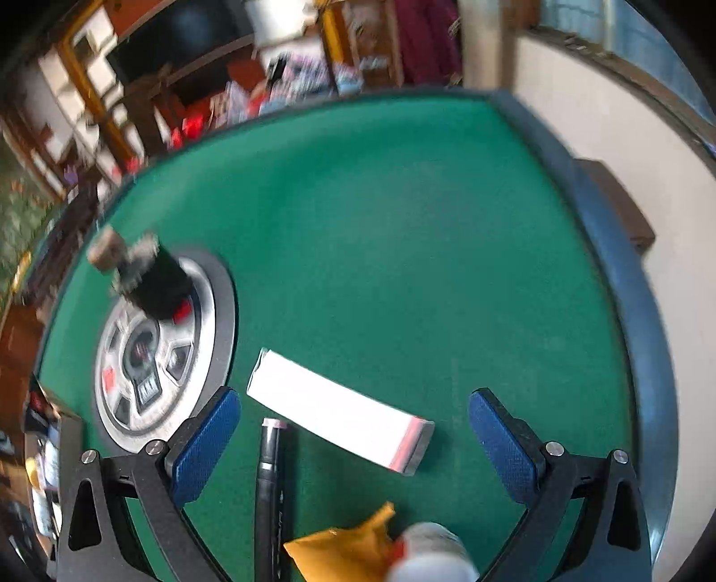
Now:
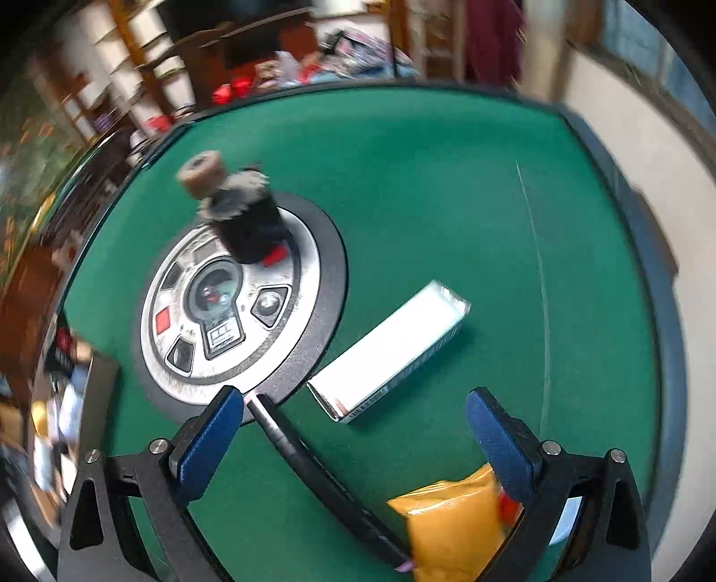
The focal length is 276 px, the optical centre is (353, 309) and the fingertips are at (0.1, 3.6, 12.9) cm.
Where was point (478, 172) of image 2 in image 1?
[387, 183]
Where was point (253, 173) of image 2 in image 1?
[152, 239]
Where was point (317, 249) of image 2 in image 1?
[213, 301]
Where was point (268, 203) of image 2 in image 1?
[169, 266]
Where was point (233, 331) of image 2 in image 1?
[155, 387]
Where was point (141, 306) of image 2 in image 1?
[95, 366]
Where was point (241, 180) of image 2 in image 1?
[139, 250]
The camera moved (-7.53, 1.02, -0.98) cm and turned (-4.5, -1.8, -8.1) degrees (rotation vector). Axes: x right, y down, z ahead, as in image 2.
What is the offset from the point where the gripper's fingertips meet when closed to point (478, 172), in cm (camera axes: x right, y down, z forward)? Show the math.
Same point in image 1: (387, 183)
Lens distortion: too large to triangulate
Depth: about 23.4 cm
Right of the camera: about 12.7 cm
Down from the camera: about -14.0 cm
From the fingertips = (right, down, depth) - fingertips = (12.7, -14.0, 23.4) - (0.1, 3.6, 12.9) = (12.6, -17.6, 10.5) cm
Between the fingers? no
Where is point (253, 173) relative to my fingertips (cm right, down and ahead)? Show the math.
Same point in image 1: (152, 239)
Lens distortion: too large to triangulate
Depth: about 18.9 cm
Right of the camera: about -8.0 cm
Down from the camera: about -10.8 cm
From the fingertips = (right, down, depth) - fingertips = (-8.0, -10.8, 18.9) - (0.1, 3.6, 12.9) = (-8.1, -14.4, 6.0) cm
Between the fingers? no
